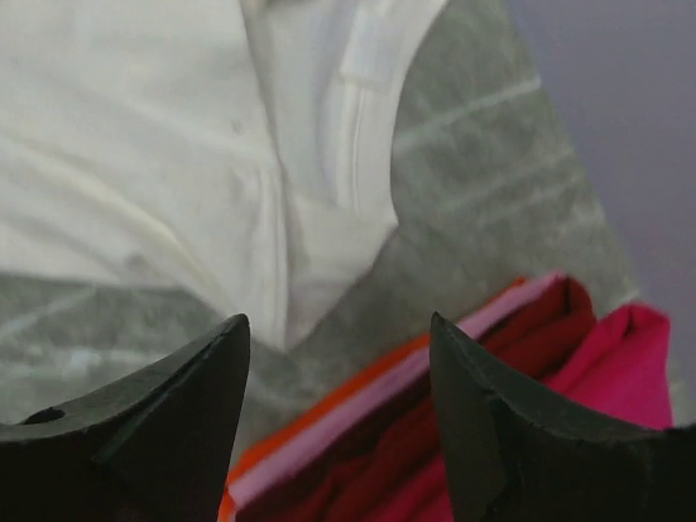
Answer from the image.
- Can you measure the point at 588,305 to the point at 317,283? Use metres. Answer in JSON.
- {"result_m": 0.128}
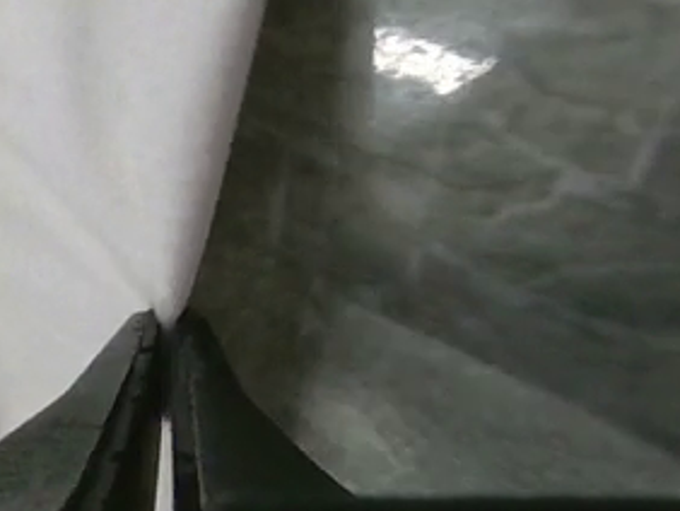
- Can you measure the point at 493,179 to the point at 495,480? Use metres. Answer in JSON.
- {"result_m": 0.053}
